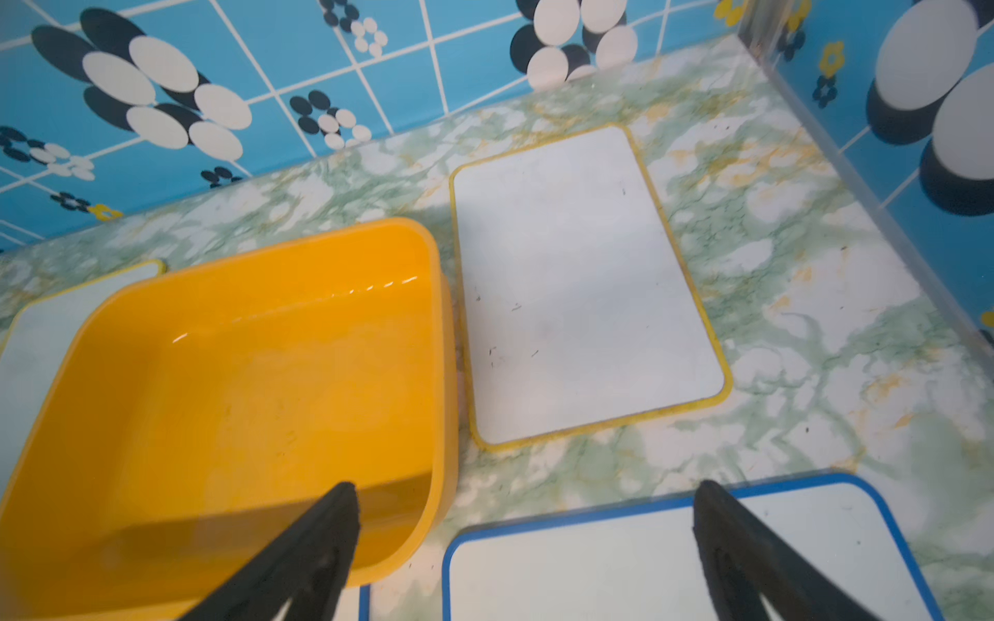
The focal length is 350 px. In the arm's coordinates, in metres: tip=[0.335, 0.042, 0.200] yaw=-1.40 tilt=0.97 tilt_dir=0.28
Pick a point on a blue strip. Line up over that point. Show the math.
Blue strip: at (826, 479)
Spot straight below the gripper: (552, 506)
Offset right in the picture: about 0.184 m
Offset up in the picture: about 0.016 m
Picture right, in the arm's axes = (cos(yaw), sin(yaw)) = (cos(-1.40), sin(-1.40)) = (0.170, -0.985)
Picture up, in the arm's axes = (-sin(yaw), cos(yaw)) = (0.985, 0.170)
Move = offset right * picture right + offset up * picture up = 0.184 * (0.170, -0.985) + 0.016 * (0.985, 0.170) = (0.047, -0.179) m
Goal = tip + move = (0.335, 0.042) + (0.047, -0.179) = (0.382, -0.137) m
Length of the move = sqrt(0.047^2 + (-0.179)^2) = 0.185 m
Lined up before the move (within 0.02 m)? 0.185 >= 0.02, so no
